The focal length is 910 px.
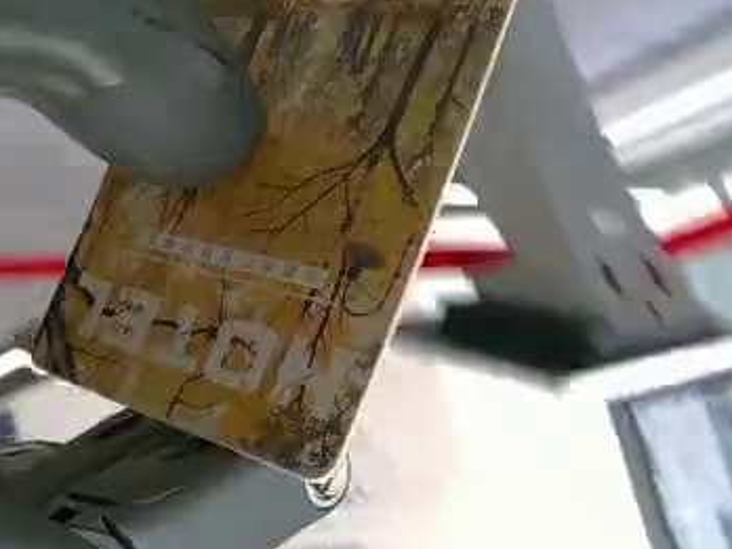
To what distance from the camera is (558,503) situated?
3.196 meters

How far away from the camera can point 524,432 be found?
3222 millimetres

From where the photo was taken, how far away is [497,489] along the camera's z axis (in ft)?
9.858

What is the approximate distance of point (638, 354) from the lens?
1065 millimetres

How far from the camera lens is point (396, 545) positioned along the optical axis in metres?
3.130

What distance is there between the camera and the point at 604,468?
11.396ft

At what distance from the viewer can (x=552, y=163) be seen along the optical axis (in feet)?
3.771

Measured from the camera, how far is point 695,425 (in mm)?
3493

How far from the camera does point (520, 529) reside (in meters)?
3.010
